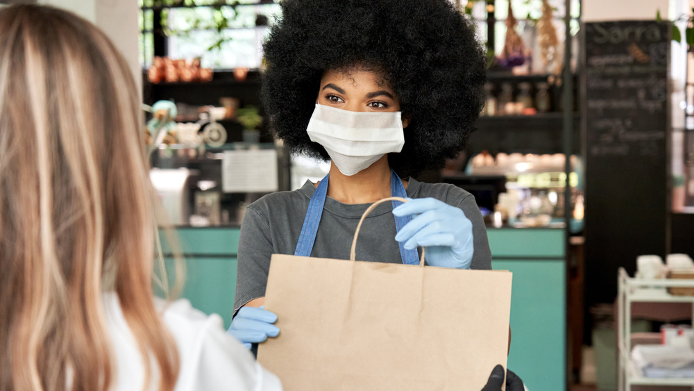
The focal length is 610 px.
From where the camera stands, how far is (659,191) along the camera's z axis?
14.6 ft

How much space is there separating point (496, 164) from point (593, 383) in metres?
1.69

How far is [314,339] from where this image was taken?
3.28 ft

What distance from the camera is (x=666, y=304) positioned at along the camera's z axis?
122 inches

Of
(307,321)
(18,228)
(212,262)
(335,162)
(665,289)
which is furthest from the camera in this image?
(212,262)

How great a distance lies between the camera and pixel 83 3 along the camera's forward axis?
3.17 metres

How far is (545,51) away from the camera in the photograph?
3.43 m

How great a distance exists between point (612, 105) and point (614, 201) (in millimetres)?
712

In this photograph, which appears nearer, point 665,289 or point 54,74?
point 54,74

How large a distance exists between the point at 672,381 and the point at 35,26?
2.76 metres

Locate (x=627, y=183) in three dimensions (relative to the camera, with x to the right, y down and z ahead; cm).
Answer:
(207, -9, 449)

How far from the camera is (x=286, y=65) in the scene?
1.51m

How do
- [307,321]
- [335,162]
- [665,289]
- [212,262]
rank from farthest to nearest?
[212,262] > [665,289] > [335,162] > [307,321]

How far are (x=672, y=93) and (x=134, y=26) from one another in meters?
4.29

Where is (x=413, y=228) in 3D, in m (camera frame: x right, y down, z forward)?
(0.12, 0.06, 1.05)

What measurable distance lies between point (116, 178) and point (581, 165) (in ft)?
13.9

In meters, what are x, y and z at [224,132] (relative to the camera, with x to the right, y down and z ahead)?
(-0.73, -0.37, 3.64)

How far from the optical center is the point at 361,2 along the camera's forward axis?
1389mm

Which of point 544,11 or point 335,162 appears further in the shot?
point 544,11

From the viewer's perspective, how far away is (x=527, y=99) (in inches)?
181

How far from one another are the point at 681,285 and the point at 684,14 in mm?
1278

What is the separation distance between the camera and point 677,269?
2.77 m

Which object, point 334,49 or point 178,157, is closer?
point 334,49
